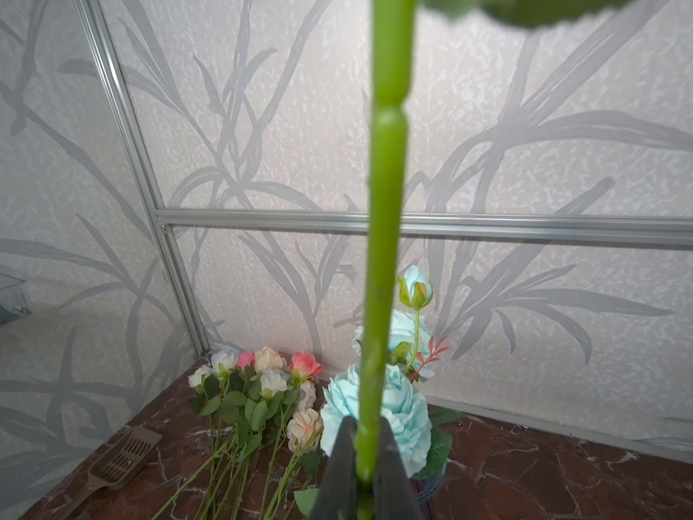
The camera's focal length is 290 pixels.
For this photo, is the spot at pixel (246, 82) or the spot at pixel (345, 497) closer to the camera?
the spot at pixel (345, 497)

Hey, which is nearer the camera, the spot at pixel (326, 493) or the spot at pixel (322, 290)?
the spot at pixel (326, 493)

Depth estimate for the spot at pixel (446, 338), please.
0.612 m

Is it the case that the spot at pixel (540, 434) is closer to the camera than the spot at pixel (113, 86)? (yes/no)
yes

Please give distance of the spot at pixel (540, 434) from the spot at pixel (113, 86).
1.109 m

